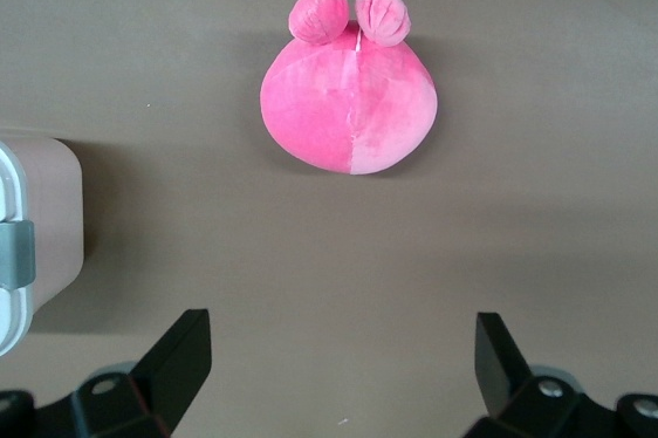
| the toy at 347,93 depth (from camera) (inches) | 16.9 |
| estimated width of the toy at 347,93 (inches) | 6.9 |
